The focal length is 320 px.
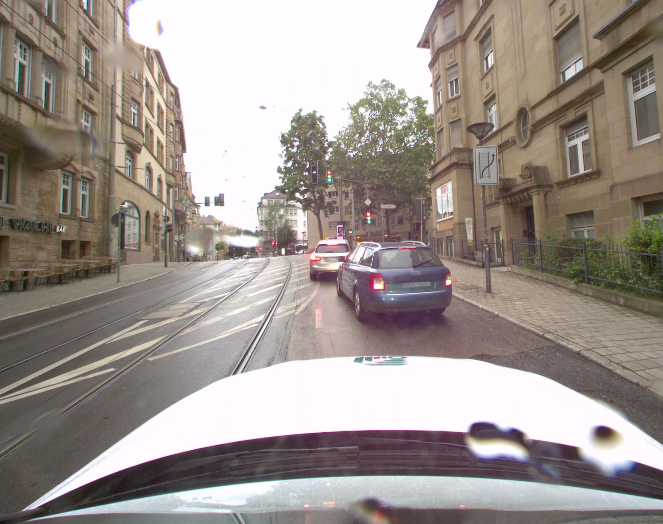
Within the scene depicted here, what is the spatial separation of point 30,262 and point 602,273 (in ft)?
63.9

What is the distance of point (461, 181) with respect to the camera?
16.9 meters

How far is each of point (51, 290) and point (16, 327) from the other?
6472 millimetres

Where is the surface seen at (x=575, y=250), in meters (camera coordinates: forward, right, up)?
(8.15, 6.83, 0.28)

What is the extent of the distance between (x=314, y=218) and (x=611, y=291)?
62.0 meters

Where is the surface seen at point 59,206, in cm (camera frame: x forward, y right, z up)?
(1639, -1205, 258)

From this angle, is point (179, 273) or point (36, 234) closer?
point (36, 234)

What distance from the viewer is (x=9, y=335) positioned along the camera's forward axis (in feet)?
22.8

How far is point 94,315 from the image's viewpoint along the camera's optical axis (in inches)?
331

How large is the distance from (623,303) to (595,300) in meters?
0.55

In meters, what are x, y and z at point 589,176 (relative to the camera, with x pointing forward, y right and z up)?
(9.12, 8.30, 2.68)

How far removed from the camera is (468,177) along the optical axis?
1690cm

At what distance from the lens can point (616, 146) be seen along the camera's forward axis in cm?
720

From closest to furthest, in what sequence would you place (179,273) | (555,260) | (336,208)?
1. (555,260)
2. (179,273)
3. (336,208)

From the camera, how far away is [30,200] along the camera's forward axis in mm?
14421

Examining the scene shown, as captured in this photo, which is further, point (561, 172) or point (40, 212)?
point (40, 212)

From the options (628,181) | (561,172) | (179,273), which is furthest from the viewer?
(179,273)

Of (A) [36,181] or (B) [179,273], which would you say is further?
(B) [179,273]

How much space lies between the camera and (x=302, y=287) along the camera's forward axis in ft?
34.7

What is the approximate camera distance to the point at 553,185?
1075 cm

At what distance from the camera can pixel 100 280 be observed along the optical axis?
52.4 feet

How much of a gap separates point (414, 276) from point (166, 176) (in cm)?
3476

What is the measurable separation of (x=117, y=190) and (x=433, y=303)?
2243cm
